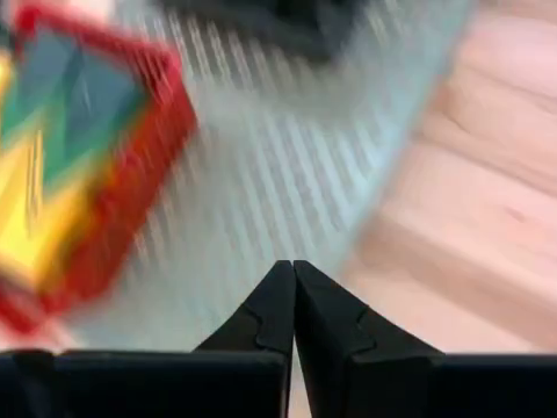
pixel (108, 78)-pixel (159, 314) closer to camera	Pixel (108, 78)
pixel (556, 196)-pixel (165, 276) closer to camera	Pixel (556, 196)
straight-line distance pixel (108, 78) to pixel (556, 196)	35.2 cm
